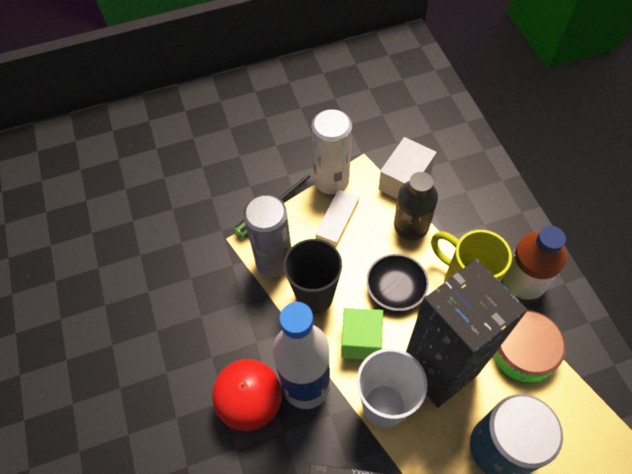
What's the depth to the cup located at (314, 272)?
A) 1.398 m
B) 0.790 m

B) 0.790 m

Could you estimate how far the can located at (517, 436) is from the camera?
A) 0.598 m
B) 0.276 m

A) 0.598 m

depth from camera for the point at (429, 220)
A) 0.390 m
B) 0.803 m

B) 0.803 m

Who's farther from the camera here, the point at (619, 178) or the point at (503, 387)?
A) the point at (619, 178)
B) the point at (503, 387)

A) the point at (619, 178)

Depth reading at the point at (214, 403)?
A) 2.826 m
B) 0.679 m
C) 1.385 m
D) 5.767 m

B) 0.679 m

